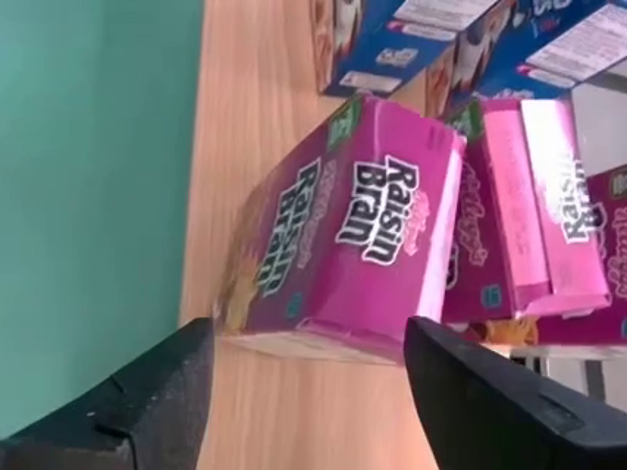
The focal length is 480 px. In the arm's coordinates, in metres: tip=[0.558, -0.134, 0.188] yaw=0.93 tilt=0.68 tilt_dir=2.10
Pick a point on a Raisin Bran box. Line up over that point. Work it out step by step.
Raisin Bran box: pixel (339, 251)
Where the gripper would land: (306, 344)
Gap right in the picture: about 0.007 m
Gap up in the picture: about 0.023 m
Picture right, in the arm's axes = (cos(yaw), sin(yaw)) = (cos(0.93), sin(0.93)) = (0.598, 0.802)
Picture up, in the arm's axes = (-sin(yaw), cos(yaw)) = (-0.802, 0.598)
Move = gap right * picture right + gap up * picture up = 0.007 * (0.598, 0.802) + 0.023 * (-0.802, 0.598) = (-0.014, 0.019) m
Goal = tip + move = (0.558, -0.134) + (-0.014, 0.019) = (0.544, -0.115) m
Length of the move = sqrt((-0.014)^2 + 0.019^2) = 0.024 m
Already lined up (within 0.02 m)? 0.024 >= 0.02, so no
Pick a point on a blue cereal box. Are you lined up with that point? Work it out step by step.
Blue cereal box: pixel (538, 44)
Where the gripper would land: (306, 344)
Gap right in the picture: about 0.126 m
Gap up in the picture: about 0.140 m
Picture right, in the arm's axes = (cos(yaw), sin(yaw)) = (cos(0.93), sin(0.93)) = (0.598, 0.802)
Picture up, in the arm's axes = (-sin(yaw), cos(yaw)) = (-0.802, 0.598)
Move = gap right * picture right + gap up * picture up = 0.126 * (0.598, 0.802) + 0.140 * (-0.802, 0.598) = (-0.037, 0.185) m
Goal = tip + move = (0.558, -0.134) + (-0.037, 0.185) = (0.521, 0.051) m
Length of the move = sqrt((-0.037)^2 + 0.185^2) = 0.189 m
Lined up (within 0.02 m)? 0.189 >= 0.02, so no
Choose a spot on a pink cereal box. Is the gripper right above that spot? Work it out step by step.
Pink cereal box: pixel (524, 265)
Where the gripper would land: (306, 344)
Gap right in the picture: about 0.070 m
Gap up in the picture: about 0.025 m
Picture right, in the arm's axes = (cos(yaw), sin(yaw)) = (cos(0.93), sin(0.93)) = (0.598, 0.802)
Picture up, in the arm's axes = (-sin(yaw), cos(yaw)) = (-0.802, 0.598)
Move = gap right * picture right + gap up * picture up = 0.070 * (0.598, 0.802) + 0.025 * (-0.802, 0.598) = (0.022, 0.071) m
Goal = tip + move = (0.558, -0.134) + (0.022, 0.071) = (0.580, -0.063) m
Length of the move = sqrt(0.022^2 + 0.071^2) = 0.074 m
Lined up (within 0.02 m)? 0.074 >= 0.02, so no
